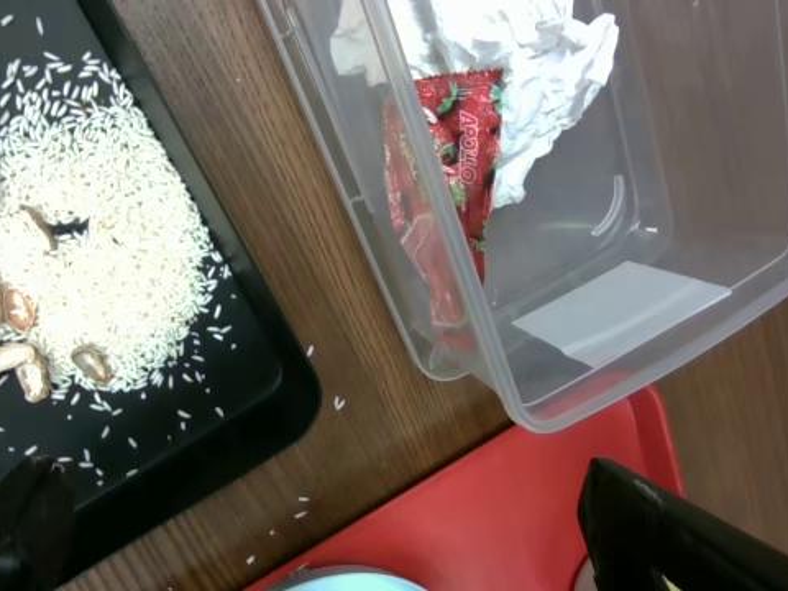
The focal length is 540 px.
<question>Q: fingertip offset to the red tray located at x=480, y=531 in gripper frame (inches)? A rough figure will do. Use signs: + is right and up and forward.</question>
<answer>[4, -9, 7]</answer>
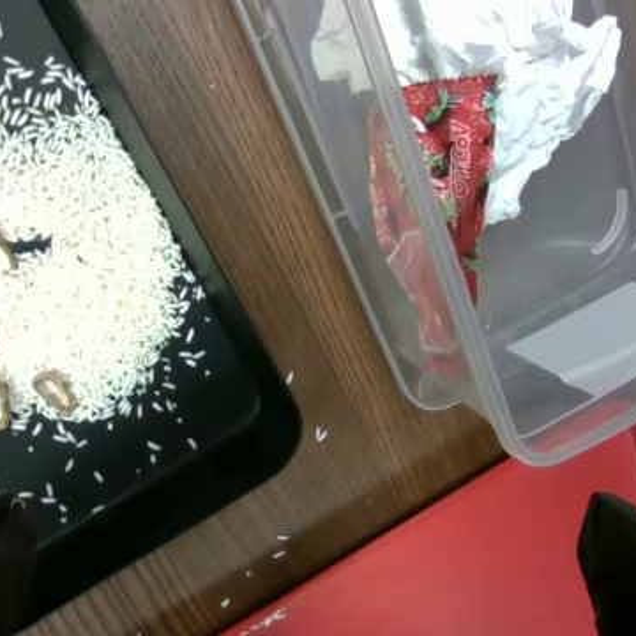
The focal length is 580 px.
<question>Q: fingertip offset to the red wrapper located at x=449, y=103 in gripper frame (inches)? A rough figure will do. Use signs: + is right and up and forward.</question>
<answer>[2, 2, 8]</answer>
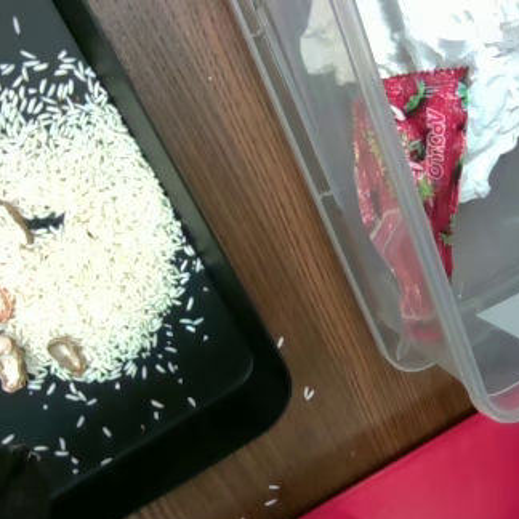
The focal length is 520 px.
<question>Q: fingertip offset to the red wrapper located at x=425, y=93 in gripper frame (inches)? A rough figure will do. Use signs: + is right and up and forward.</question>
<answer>[2, 2, 8]</answer>
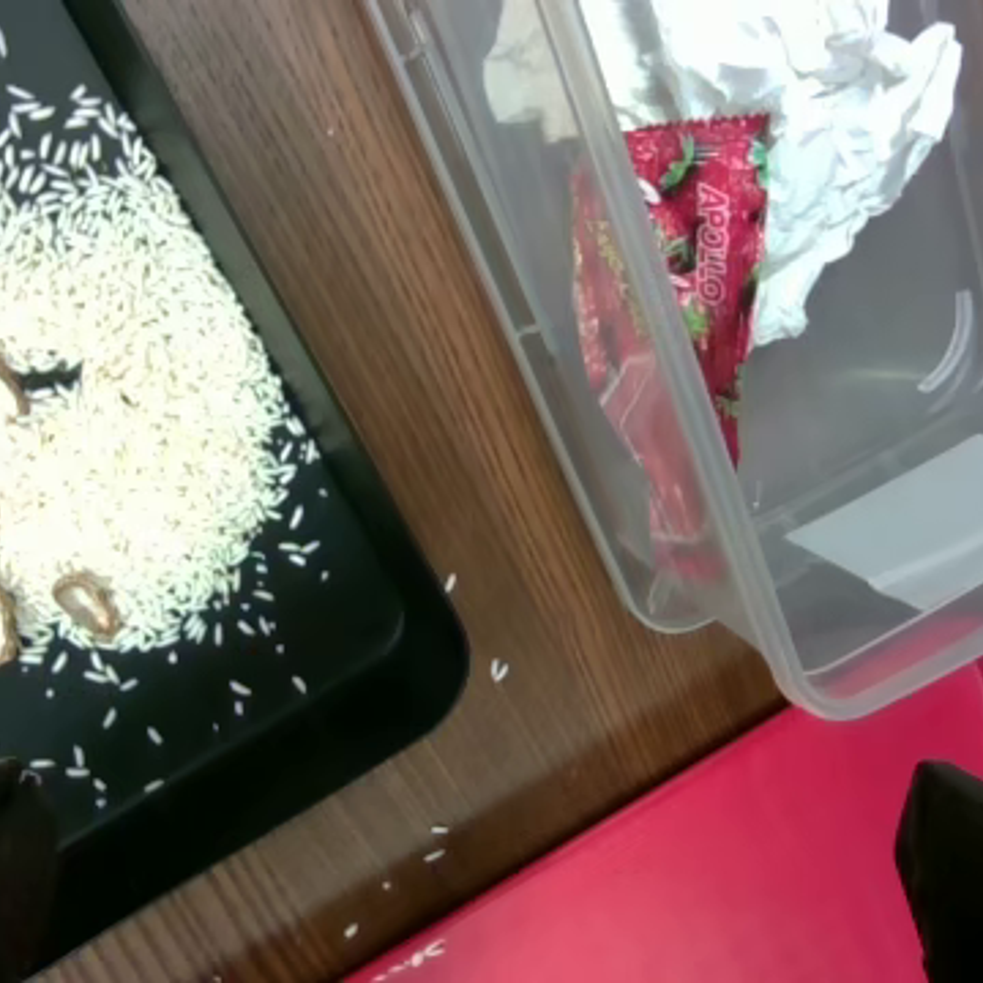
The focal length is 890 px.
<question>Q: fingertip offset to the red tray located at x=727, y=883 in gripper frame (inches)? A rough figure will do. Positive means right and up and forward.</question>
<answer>[4, -8, 7]</answer>
